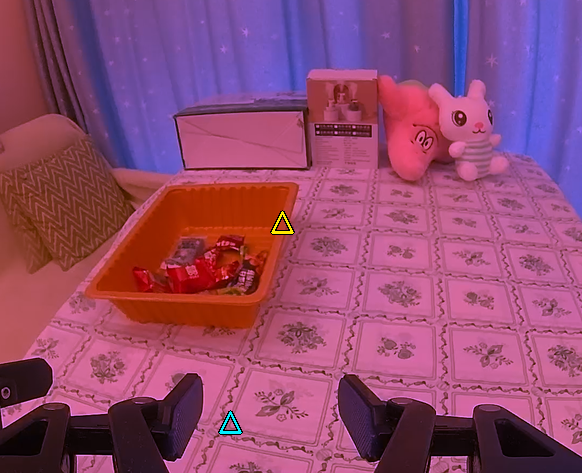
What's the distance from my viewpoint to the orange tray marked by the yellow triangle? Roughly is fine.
504 millimetres

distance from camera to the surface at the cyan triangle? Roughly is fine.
332 millimetres

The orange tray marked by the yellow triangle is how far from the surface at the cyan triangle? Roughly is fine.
257 millimetres

